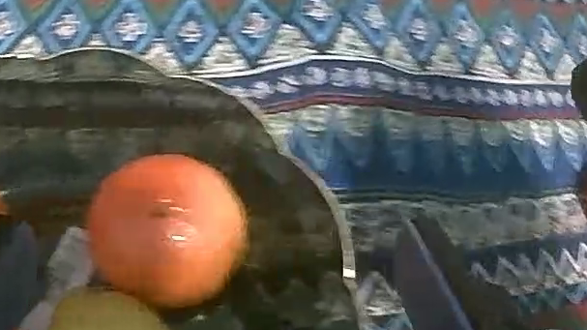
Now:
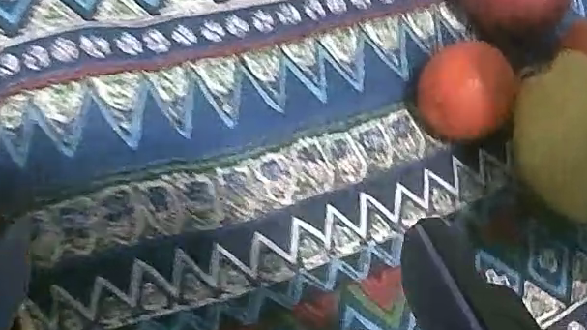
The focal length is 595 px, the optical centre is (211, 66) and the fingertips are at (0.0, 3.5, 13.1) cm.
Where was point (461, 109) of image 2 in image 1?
out of view
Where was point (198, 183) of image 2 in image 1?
[444, 212]
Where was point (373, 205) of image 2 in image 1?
[548, 260]
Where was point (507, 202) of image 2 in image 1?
out of view
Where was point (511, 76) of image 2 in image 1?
out of view
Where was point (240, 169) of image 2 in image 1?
[470, 209]
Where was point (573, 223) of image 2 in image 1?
out of view
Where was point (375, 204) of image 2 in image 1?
[549, 260]
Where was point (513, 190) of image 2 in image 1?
out of view
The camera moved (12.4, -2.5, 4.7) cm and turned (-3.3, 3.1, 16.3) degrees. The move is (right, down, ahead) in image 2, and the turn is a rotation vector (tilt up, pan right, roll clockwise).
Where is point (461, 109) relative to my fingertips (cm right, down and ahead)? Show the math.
In image 1: out of view, so can't triangulate
Depth by eye: about 24.9 cm
Right of the camera: about 11.2 cm
Down from the camera: about 2.0 cm
From the fingertips = (right, down, depth) - fingertips = (11.2, 2.0, 24.9) - (0.0, 3.5, 13.1) = (11.2, -1.5, 11.8) cm
If I closed now, would that point be between the fingertips? no
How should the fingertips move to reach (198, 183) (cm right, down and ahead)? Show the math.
In image 1: (444, 212)
Lens distortion: too large to triangulate
Depth by eye: about 24.6 cm
Right of the camera = (x - centre x) * depth / focal length = (198 - 211) * 24.6 / 595 = -0.5 cm
Down from the camera = (y - centre y) * depth / focal length = (183 - 66) * 24.6 / 595 = 4.8 cm
From the fingertips = (right, down, depth) - fingertips = (-0.5, 4.8, 24.6) - (0.0, 3.5, 13.1) = (-0.5, 1.3, 11.5) cm
If I closed now, would that point be between the fingertips? no
